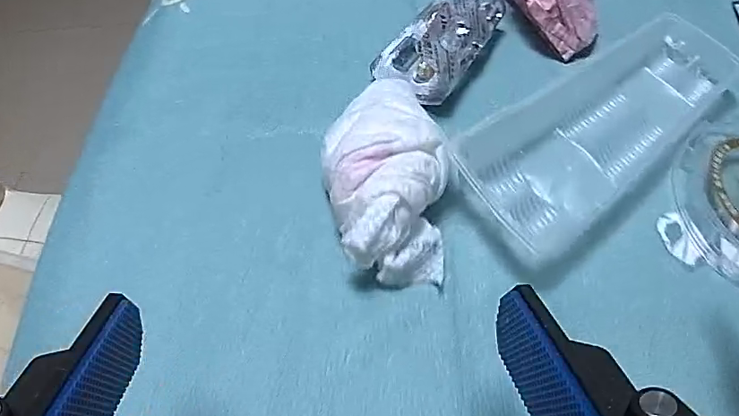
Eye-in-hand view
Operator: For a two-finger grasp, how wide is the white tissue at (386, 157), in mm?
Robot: 40 millimeters
